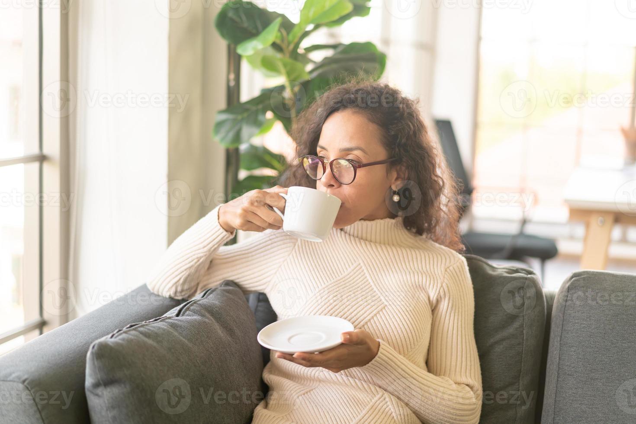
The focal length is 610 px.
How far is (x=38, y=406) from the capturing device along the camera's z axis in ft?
3.47

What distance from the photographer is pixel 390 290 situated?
150cm

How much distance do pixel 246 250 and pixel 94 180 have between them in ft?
3.44

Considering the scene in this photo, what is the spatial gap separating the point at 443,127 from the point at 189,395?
3105 millimetres

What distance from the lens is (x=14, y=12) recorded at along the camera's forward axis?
7.25 ft

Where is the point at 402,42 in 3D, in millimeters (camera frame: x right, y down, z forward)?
(567, -1135, 4059)

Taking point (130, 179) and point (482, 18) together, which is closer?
point (130, 179)

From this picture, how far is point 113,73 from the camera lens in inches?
92.0

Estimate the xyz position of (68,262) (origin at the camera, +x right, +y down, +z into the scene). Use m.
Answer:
(-1.01, 0.20, 2.44)

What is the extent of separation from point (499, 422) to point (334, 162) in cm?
78

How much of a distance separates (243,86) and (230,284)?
1538 millimetres

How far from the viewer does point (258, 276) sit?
5.22 feet

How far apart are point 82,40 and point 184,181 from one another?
670mm

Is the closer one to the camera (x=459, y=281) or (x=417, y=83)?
(x=459, y=281)

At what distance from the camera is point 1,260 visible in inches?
88.7

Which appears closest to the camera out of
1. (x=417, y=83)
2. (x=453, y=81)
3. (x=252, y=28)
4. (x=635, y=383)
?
(x=635, y=383)

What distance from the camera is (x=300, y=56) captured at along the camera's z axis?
238 centimetres

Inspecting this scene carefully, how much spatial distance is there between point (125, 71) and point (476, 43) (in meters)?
3.34

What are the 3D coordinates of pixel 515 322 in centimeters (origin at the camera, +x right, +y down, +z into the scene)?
(52, 29, 159)

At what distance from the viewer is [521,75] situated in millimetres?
5043

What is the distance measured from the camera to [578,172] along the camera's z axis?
12.1 ft

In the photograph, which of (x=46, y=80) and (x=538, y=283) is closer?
(x=538, y=283)

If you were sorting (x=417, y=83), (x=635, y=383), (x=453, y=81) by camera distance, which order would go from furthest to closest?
1. (x=453, y=81)
2. (x=417, y=83)
3. (x=635, y=383)
